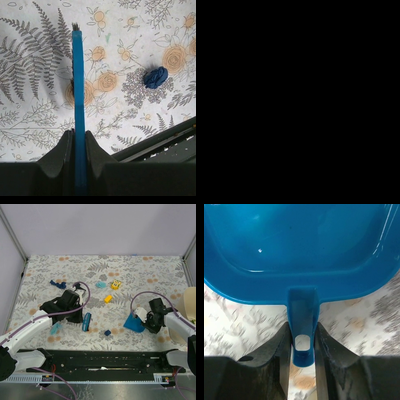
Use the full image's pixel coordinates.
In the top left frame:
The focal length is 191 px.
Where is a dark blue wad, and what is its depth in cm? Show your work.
Position in the image: (155, 76)
Edge pixels: (144, 84), (167, 72)
Size in pixels = √((167 − 144)² + (84 − 72)²) = 26 px
Physical size ≈ 3.4 cm
Depth = focal length × physical size / size in pixels = 191 × 3.4 / 26 = 25.0 cm
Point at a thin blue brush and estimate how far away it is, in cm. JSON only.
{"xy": [78, 88], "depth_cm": 14.9}
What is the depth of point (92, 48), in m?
0.24
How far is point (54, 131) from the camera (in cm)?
26.5
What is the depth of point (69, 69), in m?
0.24
